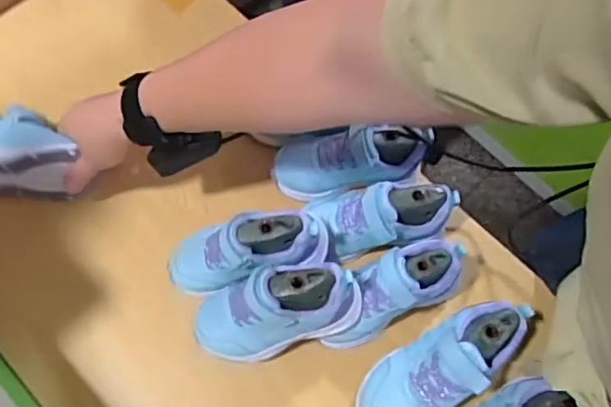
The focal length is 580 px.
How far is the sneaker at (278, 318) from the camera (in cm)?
56.2
